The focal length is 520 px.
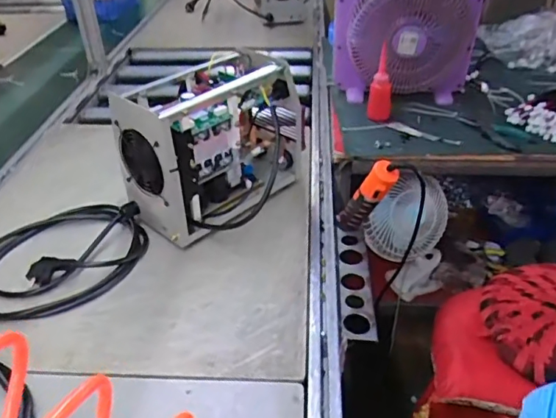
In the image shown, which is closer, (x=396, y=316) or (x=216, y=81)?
(x=216, y=81)

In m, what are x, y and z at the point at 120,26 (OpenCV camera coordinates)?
(-0.600, -0.695, 1.993)

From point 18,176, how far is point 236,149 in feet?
1.676

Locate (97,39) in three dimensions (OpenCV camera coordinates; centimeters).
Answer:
(-52.8, -49.6, 152.7)

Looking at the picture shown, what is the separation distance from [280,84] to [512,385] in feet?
2.052

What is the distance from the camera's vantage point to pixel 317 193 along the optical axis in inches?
39.81

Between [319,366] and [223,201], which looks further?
[223,201]

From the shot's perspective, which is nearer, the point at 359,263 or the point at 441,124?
the point at 359,263

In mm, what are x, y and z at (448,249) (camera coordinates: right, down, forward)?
(440, 103, 1345)

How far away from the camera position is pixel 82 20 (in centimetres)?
146.1

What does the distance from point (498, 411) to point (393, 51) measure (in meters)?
0.741

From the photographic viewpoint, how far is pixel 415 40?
1.133 meters

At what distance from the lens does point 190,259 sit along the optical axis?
84.6cm

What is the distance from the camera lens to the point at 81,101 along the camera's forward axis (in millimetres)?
1459

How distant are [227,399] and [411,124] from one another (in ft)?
2.513

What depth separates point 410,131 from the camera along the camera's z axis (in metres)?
1.138

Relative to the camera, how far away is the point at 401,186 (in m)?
1.120

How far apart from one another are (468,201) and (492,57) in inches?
15.57

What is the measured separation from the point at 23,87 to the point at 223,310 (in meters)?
1.164

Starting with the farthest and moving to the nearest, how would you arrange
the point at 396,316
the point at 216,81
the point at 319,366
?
the point at 396,316
the point at 216,81
the point at 319,366

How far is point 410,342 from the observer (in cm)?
135.5

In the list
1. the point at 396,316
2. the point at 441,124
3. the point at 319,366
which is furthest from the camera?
the point at 396,316

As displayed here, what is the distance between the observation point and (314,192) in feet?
3.327
